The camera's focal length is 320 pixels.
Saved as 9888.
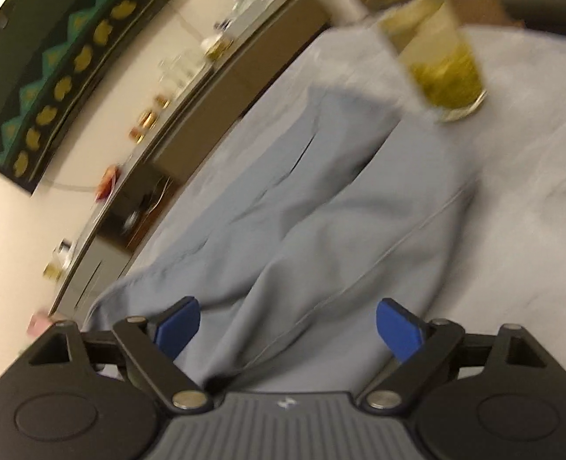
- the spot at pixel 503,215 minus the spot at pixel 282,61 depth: -1.36m.
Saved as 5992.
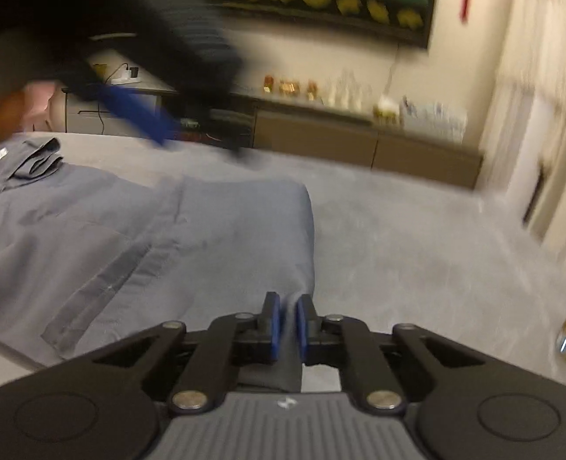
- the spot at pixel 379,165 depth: 1.56m.
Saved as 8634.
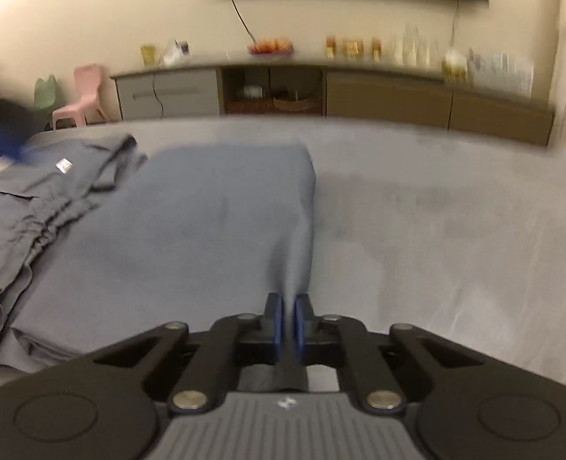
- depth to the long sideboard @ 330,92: 1.38m.
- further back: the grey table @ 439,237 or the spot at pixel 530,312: The grey table @ 439,237.
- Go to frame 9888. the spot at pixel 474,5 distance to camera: 1.06m.
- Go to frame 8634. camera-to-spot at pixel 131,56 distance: 1.82m.
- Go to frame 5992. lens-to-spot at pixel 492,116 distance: 1.54m.
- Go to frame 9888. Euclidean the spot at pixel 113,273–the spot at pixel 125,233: 0.24m.
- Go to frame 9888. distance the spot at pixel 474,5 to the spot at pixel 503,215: 1.54m.
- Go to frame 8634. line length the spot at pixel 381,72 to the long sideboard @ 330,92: 0.26m.
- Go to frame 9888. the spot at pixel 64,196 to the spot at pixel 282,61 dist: 1.51m.
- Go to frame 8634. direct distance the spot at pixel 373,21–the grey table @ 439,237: 1.68m.
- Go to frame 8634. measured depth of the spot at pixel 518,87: 1.38m.
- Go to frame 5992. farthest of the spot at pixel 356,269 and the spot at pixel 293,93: The spot at pixel 293,93.
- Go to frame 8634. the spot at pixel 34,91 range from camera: 2.00m.
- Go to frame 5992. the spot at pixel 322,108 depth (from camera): 1.53m.
